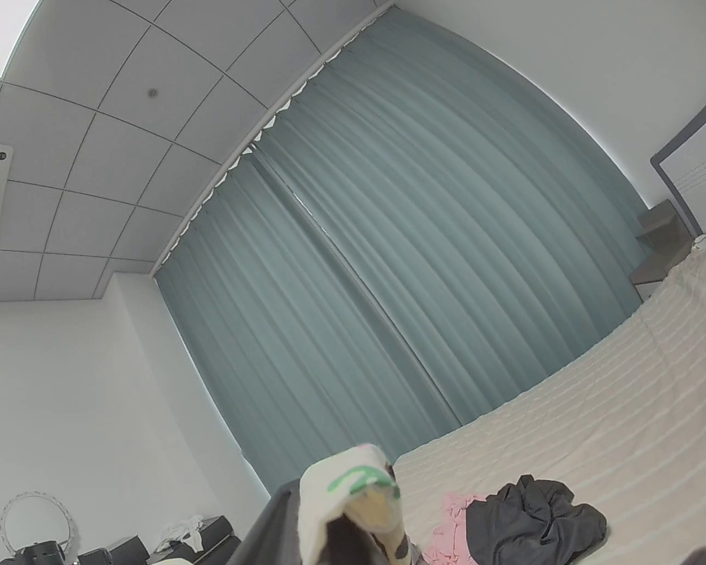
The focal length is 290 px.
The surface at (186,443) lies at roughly 1.68 m from the camera.
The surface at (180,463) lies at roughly 1.67 m from the camera.
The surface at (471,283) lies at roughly 1.63 m from the camera.
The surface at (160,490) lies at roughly 1.50 m from the camera.
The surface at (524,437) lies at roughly 0.83 m from the camera.
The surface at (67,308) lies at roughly 1.83 m from the camera.
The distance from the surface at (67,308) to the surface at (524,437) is 3.40 m.
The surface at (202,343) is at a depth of 2.26 m.
